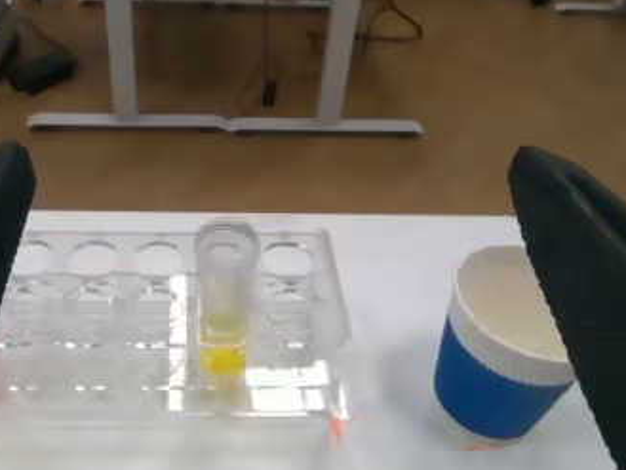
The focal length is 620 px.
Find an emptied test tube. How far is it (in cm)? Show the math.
Position in the image: (227, 242)
Edges: (198, 296), (254, 296)
Span in the image = 254 - 198 = 56 px
Physical span ~ 2.7 cm
Distance = focal length * physical span / span in the image = 620 * 2.7 / 56 = 29.9 cm
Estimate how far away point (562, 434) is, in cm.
34.6
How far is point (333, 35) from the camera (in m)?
1.645
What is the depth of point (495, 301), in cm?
31.0
